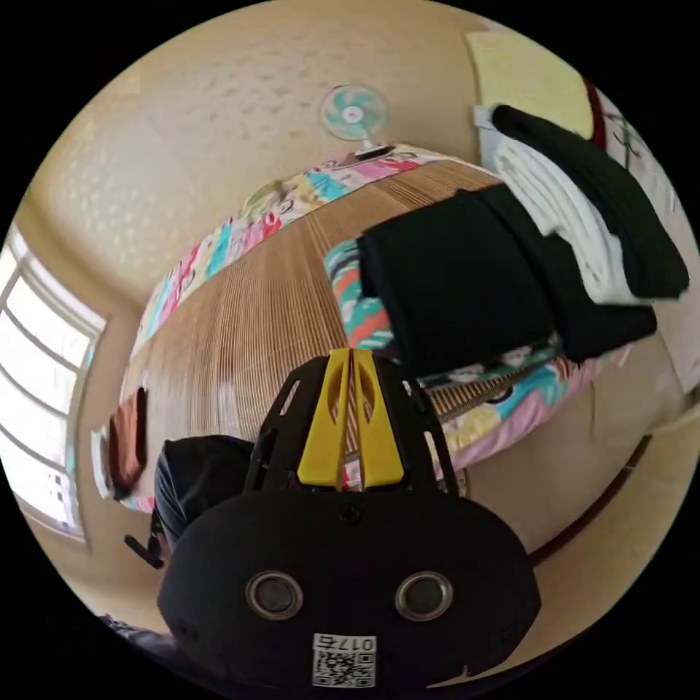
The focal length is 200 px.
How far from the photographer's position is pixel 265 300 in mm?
693

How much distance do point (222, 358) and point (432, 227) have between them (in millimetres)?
749

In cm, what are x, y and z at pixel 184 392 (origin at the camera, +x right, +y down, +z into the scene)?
(-68.4, 13.9, 66.5)

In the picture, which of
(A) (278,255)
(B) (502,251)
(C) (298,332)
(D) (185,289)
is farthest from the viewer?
(D) (185,289)

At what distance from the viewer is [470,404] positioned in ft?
1.177

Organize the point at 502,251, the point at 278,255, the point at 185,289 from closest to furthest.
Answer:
the point at 502,251 < the point at 278,255 < the point at 185,289

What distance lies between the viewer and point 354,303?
0.416m

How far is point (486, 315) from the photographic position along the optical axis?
0.922 feet

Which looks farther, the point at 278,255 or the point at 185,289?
the point at 185,289

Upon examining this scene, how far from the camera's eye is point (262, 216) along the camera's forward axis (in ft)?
3.804

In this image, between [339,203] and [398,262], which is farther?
[339,203]

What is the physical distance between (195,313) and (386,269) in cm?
104.0

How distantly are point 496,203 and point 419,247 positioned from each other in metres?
0.249

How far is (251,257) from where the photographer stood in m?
0.906

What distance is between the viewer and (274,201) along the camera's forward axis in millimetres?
1187

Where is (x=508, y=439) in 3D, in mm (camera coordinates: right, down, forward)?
(324, 166, 329)

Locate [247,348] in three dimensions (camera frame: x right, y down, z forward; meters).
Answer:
(-0.341, -0.034, 0.621)

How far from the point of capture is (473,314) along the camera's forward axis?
0.945ft

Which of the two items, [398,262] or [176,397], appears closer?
[398,262]

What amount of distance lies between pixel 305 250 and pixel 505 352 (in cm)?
76.9

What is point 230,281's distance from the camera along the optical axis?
0.872m

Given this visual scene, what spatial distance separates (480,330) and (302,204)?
1.234 m

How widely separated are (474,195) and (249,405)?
2.667 feet
